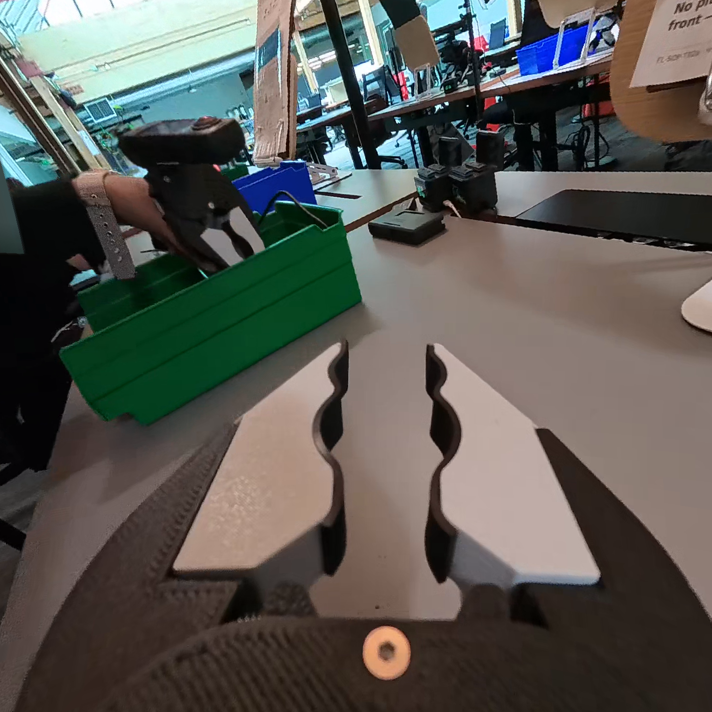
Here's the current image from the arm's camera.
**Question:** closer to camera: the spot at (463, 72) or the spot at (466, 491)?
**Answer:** The spot at (466, 491)

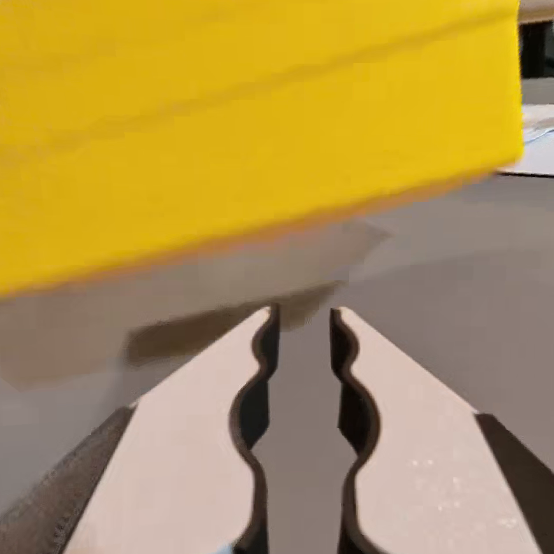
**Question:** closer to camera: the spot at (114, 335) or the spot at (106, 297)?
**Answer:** The spot at (114, 335)

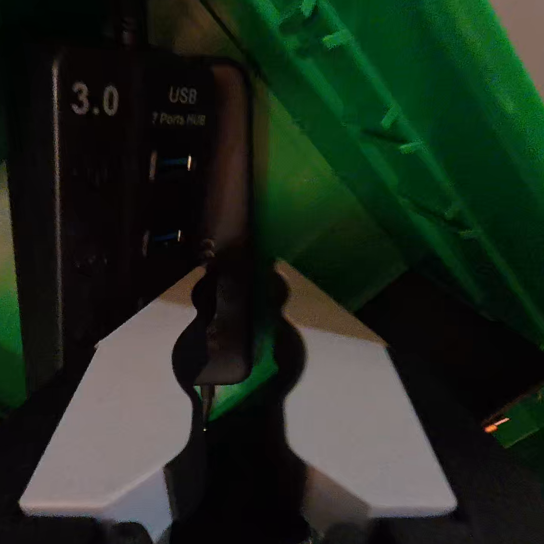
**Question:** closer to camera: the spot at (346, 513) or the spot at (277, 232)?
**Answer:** The spot at (346, 513)

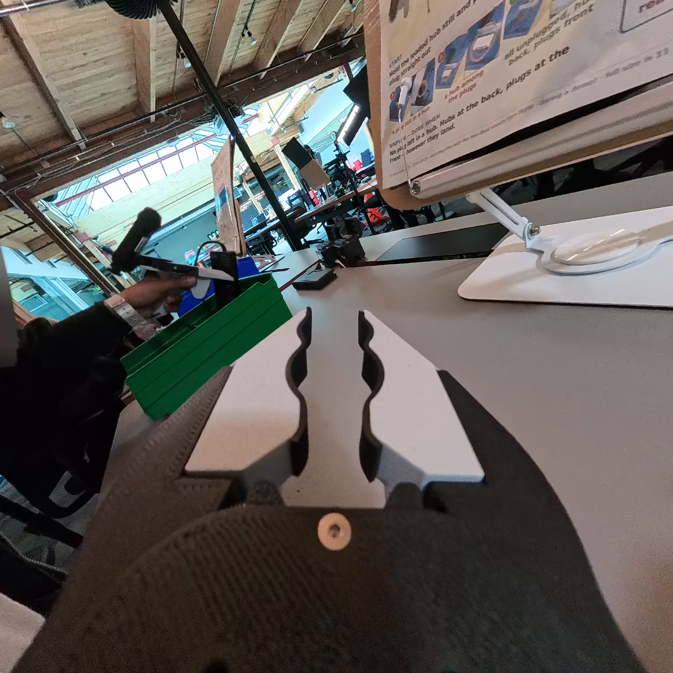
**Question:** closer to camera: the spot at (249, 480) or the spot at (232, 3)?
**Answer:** The spot at (249, 480)

